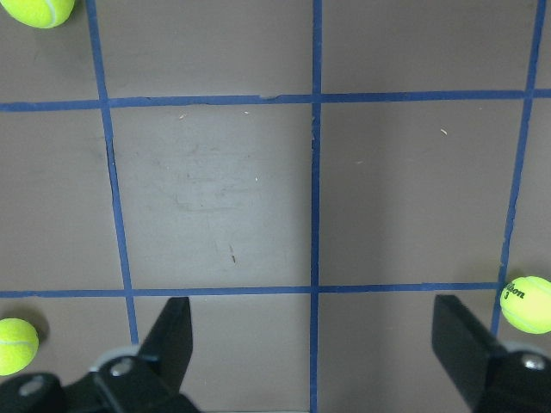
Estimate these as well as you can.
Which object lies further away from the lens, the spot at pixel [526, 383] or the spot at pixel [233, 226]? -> The spot at pixel [233, 226]
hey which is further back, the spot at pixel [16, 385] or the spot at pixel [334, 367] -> The spot at pixel [334, 367]
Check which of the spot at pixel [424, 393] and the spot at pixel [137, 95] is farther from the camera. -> The spot at pixel [424, 393]
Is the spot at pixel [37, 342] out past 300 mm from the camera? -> Yes
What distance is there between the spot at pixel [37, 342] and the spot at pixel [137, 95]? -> 340 mm
